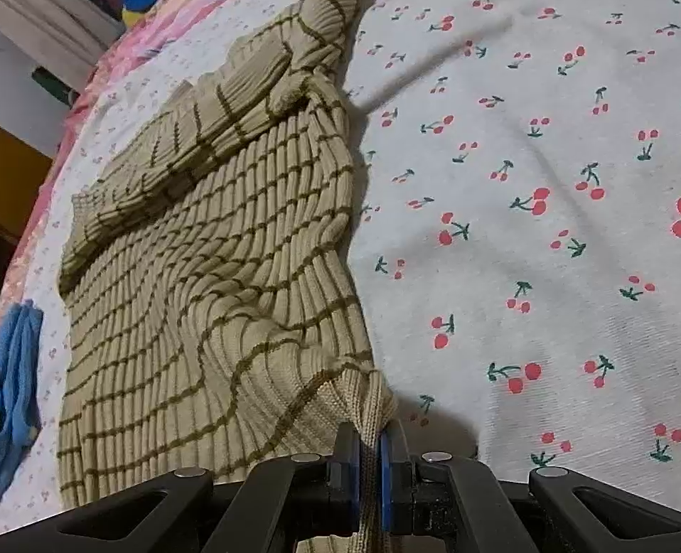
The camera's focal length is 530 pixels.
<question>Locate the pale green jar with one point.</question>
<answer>I'd need a view that shows the pale green jar, and this one doesn't.</answer>
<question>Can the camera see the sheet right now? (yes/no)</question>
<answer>yes</answer>
